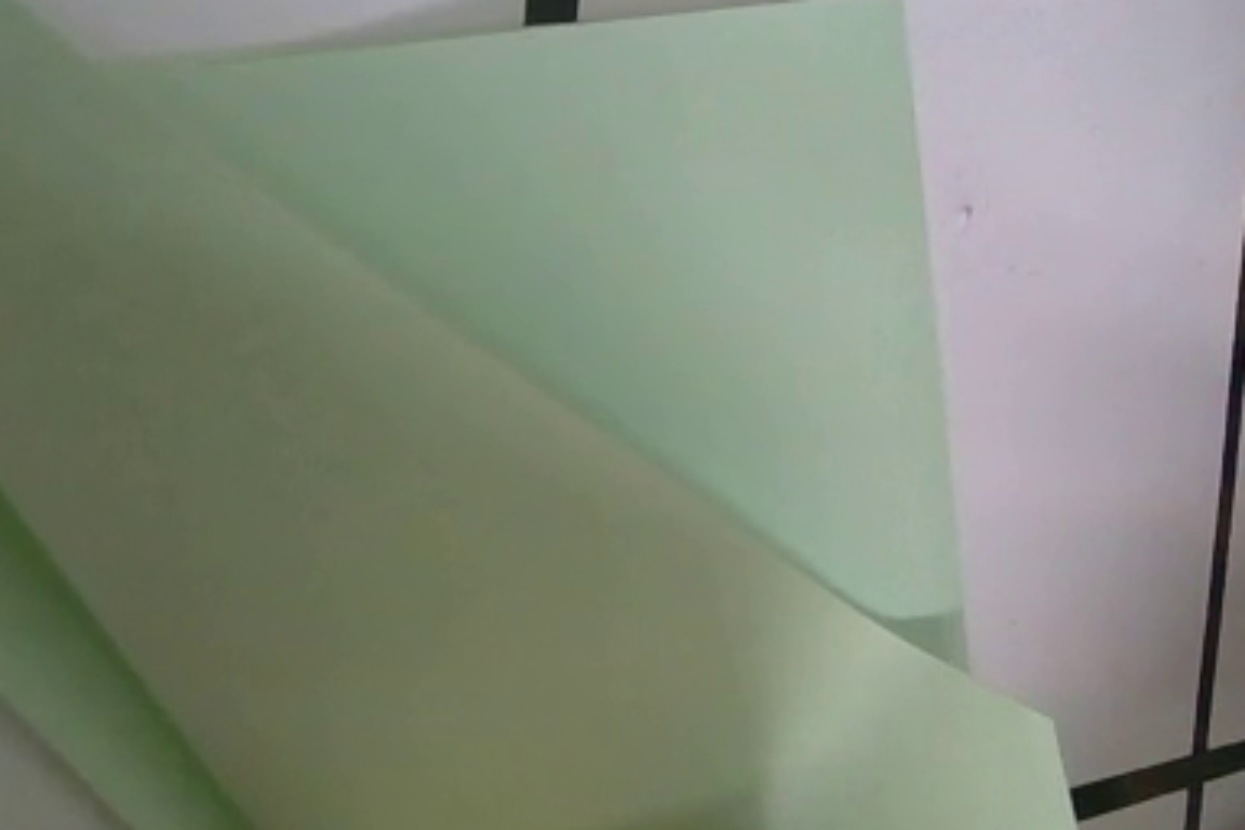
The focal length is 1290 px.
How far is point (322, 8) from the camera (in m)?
0.071
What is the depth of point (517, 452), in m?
0.080
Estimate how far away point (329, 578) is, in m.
0.072
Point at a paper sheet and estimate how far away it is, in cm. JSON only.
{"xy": [497, 682], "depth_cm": 8.0}
